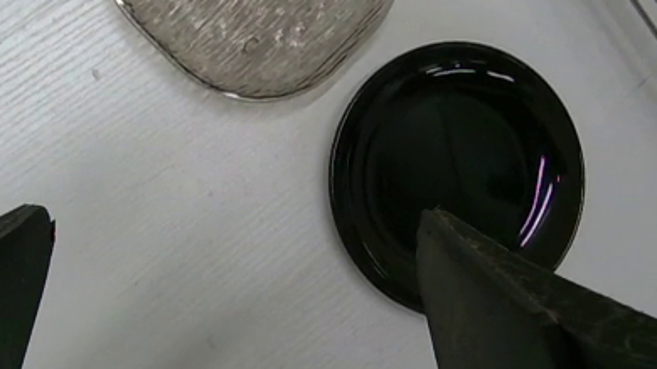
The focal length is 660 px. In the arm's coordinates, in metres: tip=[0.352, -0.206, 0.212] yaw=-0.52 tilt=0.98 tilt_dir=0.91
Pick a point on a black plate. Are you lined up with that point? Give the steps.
Black plate: at (459, 130)
Going straight down, the gripper lands at: (164, 212)
Gap right in the picture ≈ 0.160 m
Gap up in the picture ≈ 0.046 m
Picture right, in the arm's axes = (cos(yaw), sin(yaw)) = (cos(-0.52), sin(-0.52)) = (0.868, -0.497)
Picture up, in the arm's axes = (-sin(yaw), cos(yaw)) = (0.497, 0.868)
Move = gap right × picture right + gap up × picture up = 0.160 × (0.868, -0.497) + 0.046 × (0.497, 0.868) = (0.162, -0.040) m
Target = tip + move = (0.352, -0.206) + (0.162, -0.040) = (0.514, -0.246) m
Length of the move = √(0.162² + (-0.040)²) = 0.167 m
Lined up (within 0.02 m)? 0.167 ≥ 0.02, so no
